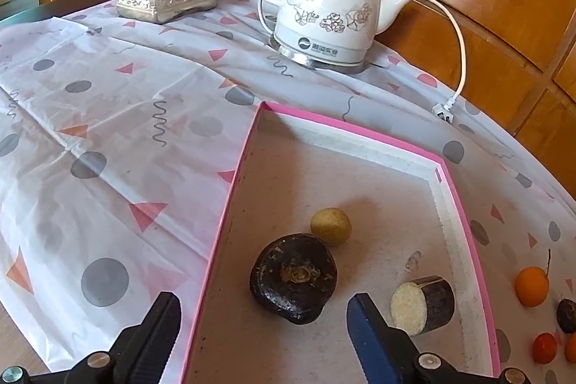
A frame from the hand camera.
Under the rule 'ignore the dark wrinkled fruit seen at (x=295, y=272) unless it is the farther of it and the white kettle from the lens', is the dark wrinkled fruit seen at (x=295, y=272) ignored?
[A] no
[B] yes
B
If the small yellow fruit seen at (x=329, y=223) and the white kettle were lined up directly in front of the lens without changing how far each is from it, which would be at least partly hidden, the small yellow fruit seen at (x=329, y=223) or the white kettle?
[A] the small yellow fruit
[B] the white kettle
B
